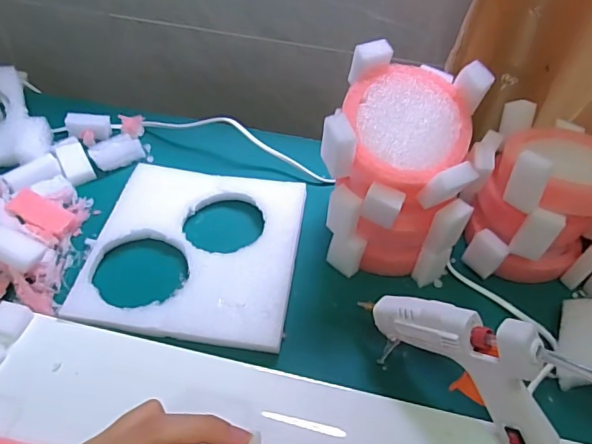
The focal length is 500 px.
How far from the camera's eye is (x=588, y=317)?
39.7 cm

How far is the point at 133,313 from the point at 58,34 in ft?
1.680

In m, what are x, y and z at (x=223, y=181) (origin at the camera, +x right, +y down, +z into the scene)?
(-0.073, -0.041, 0.505)

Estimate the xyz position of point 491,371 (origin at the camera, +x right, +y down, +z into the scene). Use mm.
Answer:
(123, 94, 313)

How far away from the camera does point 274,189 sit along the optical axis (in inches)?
19.63

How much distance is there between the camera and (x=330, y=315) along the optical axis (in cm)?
42.6

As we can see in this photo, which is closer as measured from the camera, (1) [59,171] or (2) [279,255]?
(2) [279,255]

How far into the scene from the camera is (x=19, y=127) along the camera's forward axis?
1.722ft

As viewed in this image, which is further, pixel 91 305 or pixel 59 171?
pixel 59 171

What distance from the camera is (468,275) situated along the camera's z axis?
45.9cm

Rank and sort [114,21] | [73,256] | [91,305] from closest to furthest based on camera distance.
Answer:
1. [91,305]
2. [73,256]
3. [114,21]

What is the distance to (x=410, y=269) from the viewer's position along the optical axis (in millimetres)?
448

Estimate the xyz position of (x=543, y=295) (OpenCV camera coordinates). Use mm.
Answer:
(222, 66, 448)

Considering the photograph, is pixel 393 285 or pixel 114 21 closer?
pixel 393 285

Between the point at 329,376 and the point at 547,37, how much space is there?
412 millimetres

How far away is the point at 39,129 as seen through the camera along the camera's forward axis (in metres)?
0.530

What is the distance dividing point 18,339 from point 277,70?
0.452 metres

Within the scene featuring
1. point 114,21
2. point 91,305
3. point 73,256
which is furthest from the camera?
point 114,21

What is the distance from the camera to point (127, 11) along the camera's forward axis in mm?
649

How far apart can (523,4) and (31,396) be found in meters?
0.570

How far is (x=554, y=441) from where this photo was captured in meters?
0.324

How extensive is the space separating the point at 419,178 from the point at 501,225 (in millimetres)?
117

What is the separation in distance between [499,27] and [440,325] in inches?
12.81
